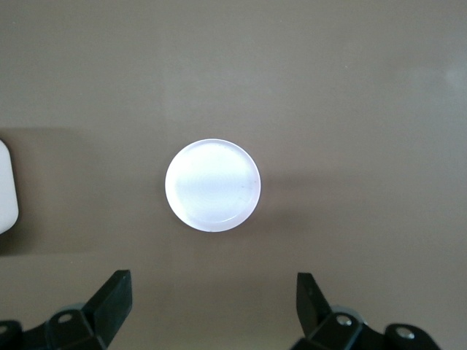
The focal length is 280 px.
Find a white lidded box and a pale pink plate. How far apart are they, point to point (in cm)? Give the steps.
White lidded box: pixel (6, 186), depth ≈ 52.3 cm
Pale pink plate: pixel (212, 185), depth ≈ 56.4 cm
Difference across the image ≈ 38.3 cm
Depth difference = 56.4 − 52.3 = 4.1 cm
Total distance = √(difference across the image² + depth difference²) = √(38.3² + 4.1²) = 38.5 cm
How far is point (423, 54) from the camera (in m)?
0.536
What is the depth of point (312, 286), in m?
0.130
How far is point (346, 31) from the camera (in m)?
0.526
